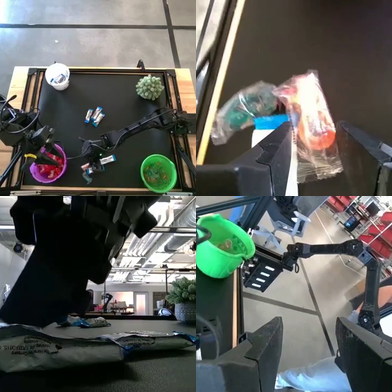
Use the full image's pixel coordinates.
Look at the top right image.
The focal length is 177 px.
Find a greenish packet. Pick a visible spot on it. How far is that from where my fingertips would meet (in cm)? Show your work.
Where the fingertips would meet: pixel (317, 128), depth ~ 10.9 cm
Greenish packet: pixel (243, 109), depth ~ 13.8 cm
Forward = object depth - fingertip depth = 13.8 - 10.9 = 2.9 cm
Right of the fingertips ~ -5.5 cm
Down from the fingertips ~ -1.0 cm
Total distance = sqrt(forward**2 + right**2 + down**2) = sqrt(2.9**2 + (-5.5)**2 + (-1.0)**2) = 6.3 cm
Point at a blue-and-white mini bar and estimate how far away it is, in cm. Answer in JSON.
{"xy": [270, 122], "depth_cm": 12.8}
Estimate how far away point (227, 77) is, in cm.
17.9
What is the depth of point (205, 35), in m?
1.70
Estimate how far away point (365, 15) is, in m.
0.13
